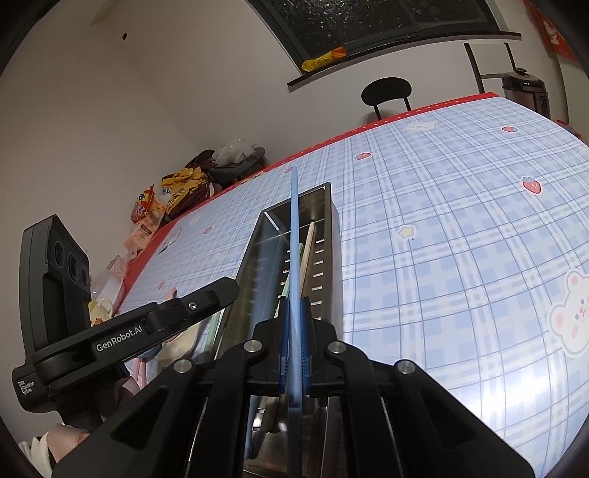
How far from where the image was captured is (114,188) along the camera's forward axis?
812 millimetres

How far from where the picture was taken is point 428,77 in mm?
777

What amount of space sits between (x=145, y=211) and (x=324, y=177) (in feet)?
2.760

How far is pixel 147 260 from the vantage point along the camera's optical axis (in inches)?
24.74

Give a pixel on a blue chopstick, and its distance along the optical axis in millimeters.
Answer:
[294,235], 152 millimeters

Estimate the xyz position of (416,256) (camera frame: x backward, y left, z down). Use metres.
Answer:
(-0.167, -0.102, 0.010)

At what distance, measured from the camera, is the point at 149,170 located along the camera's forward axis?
1.012 metres

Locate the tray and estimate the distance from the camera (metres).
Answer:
(333, 217), 0.208 metres

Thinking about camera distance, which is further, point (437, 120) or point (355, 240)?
point (437, 120)

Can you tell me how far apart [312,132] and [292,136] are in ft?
0.397

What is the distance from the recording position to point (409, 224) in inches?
7.65

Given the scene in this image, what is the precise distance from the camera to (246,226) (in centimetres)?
38.2

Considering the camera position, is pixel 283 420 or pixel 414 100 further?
pixel 414 100

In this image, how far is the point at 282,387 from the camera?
6.5 centimetres

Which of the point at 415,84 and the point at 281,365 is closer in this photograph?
the point at 281,365

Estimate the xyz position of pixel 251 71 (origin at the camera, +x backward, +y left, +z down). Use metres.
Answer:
(-0.961, 0.225, -0.951)

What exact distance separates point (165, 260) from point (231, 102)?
1052mm

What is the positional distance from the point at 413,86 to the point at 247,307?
1.285 m

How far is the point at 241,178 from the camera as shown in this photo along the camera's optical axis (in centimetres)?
112.9
